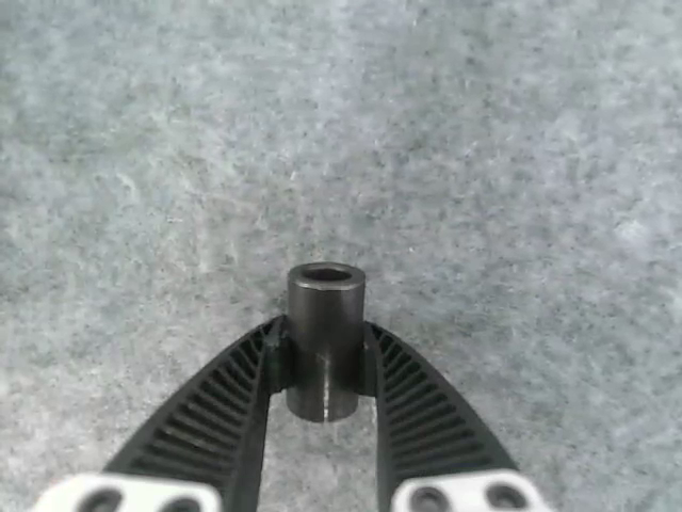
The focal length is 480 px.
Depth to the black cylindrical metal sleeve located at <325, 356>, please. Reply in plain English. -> The depth is 117 mm.
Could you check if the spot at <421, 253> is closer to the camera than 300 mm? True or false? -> True.
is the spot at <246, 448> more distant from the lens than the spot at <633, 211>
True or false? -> False.
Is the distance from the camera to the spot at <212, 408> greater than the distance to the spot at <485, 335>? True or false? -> False.
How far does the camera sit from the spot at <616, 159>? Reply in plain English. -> 139 mm.
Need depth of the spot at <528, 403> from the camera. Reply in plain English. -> Approximately 138 mm.
